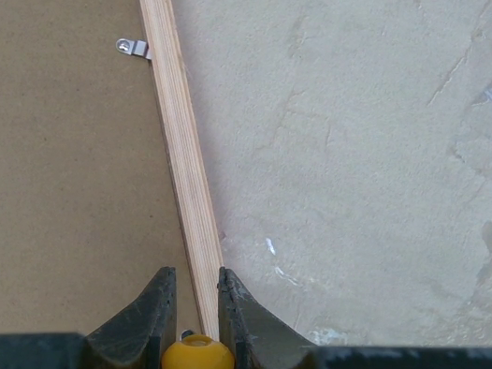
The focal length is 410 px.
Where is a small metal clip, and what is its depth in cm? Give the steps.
Location: (129, 47)
Endpoints: (116, 43), (150, 51)
Apparent span = √((150 - 116)² + (51 - 43)²) = 35 px
Physical span ≈ 1.9 cm
Depth = focal length × physical span / apparent span = 410 × 1.9 / 35 = 22.3 cm
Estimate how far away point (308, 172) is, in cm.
22.1
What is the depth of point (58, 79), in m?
0.206
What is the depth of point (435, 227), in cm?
22.4
